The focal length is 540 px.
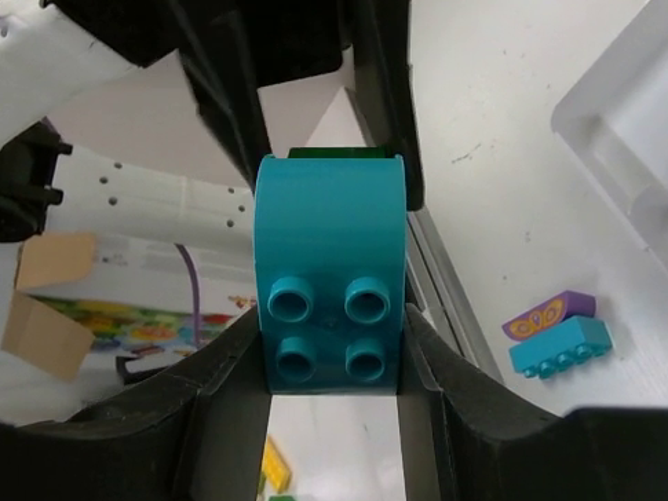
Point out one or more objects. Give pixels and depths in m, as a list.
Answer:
- cyan brick (328, 277): 0.114 m

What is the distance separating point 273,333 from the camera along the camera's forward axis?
0.396 feet

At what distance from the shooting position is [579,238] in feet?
1.316

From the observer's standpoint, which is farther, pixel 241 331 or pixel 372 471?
pixel 372 471

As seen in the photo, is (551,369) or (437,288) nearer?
(551,369)

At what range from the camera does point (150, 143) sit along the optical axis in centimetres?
77.7

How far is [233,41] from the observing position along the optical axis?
0.154m

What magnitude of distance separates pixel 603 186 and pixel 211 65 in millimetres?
295

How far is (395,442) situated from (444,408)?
492mm

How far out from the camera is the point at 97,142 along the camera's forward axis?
76.2 centimetres

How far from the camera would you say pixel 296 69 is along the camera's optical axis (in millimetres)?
211

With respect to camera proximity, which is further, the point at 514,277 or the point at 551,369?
the point at 514,277

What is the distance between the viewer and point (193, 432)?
7.5 cm

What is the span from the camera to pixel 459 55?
570 millimetres

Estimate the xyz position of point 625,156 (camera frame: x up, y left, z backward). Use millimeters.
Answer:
(68, -211, -378)

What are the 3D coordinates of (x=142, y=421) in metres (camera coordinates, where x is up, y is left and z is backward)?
(-0.022, 0.024, -0.069)

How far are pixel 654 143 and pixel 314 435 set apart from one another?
505 mm

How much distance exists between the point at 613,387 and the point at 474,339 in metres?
0.137
